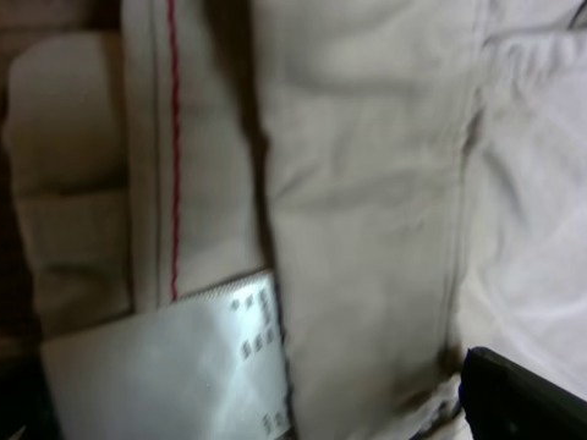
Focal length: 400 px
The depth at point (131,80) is 7.5 cm.
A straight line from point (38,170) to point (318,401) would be 7.9 cm long.
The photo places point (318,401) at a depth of 9.4 cm.
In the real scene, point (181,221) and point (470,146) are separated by 7.8 cm, point to point.
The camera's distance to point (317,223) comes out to 9.0 cm.
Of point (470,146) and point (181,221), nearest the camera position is point (181,221).
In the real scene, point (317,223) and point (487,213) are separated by 5.6 cm, point to point.
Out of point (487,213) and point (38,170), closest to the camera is point (38,170).
